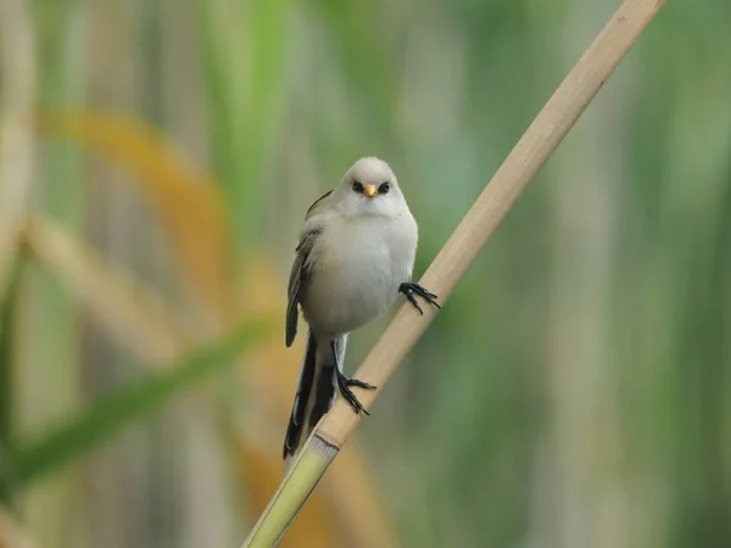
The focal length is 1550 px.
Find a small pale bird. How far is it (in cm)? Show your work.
Location: (347, 284)
Edges: (291, 457), (381, 162)
Size in pixels = √((381 − 291)² + (457 − 162)²) = 308 px
Real size ≈ 10.8 cm
Depth = focal length × real size ÷ size in pixels = 1550 × 10.8 ÷ 308 = 54.4 cm
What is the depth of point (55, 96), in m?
0.64
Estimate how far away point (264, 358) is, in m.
0.66
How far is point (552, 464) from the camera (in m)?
0.81
